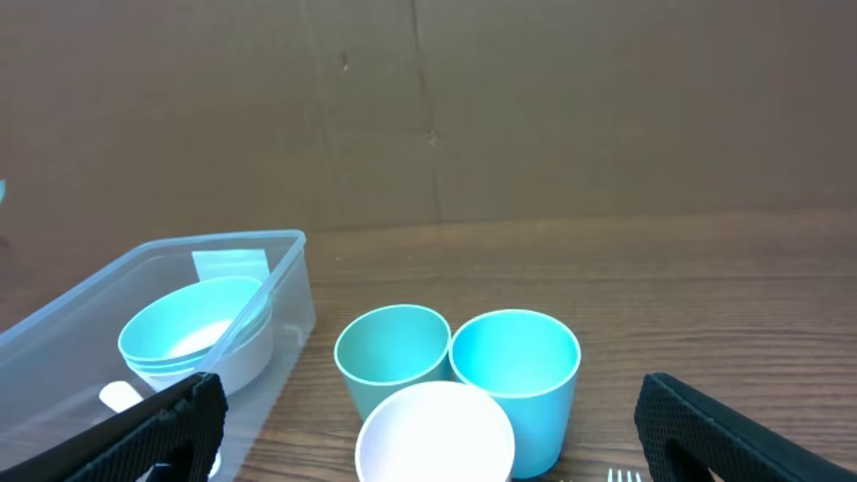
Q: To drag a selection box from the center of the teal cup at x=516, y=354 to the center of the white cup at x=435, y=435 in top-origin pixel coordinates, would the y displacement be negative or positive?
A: positive
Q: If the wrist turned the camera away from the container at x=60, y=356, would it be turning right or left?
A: right
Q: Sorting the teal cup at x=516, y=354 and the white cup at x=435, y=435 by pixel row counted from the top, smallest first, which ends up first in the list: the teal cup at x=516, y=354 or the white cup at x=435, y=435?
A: the teal cup
